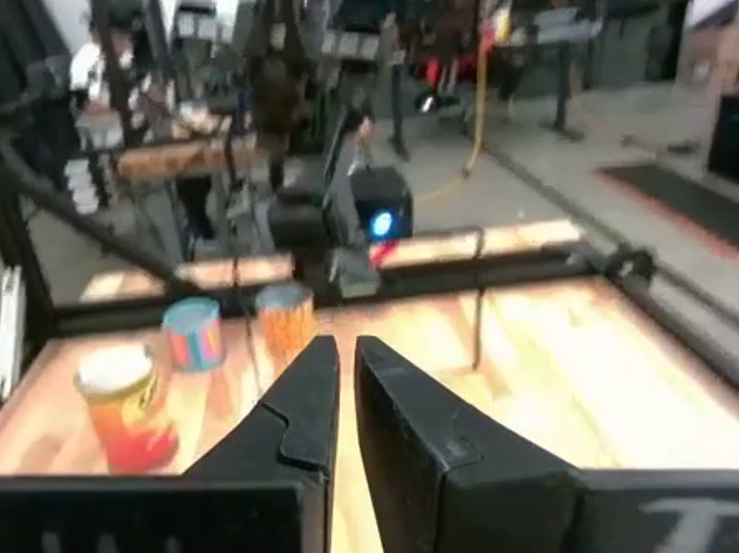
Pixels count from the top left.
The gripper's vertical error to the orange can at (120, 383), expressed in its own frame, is 18.5cm down.
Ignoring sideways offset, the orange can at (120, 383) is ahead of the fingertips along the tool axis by 28.8cm.
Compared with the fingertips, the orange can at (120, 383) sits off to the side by 16.3cm left.
